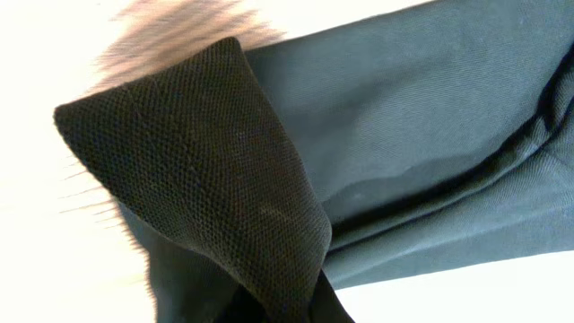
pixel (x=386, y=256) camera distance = 19.7 cm.
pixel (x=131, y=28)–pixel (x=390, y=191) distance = 16.6 cm.
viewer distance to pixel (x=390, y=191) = 18.3 cm.
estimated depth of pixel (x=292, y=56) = 14.4 cm.
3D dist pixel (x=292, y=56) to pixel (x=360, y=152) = 6.6 cm.
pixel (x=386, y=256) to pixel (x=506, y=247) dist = 9.5 cm.
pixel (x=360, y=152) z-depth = 16.8 cm.
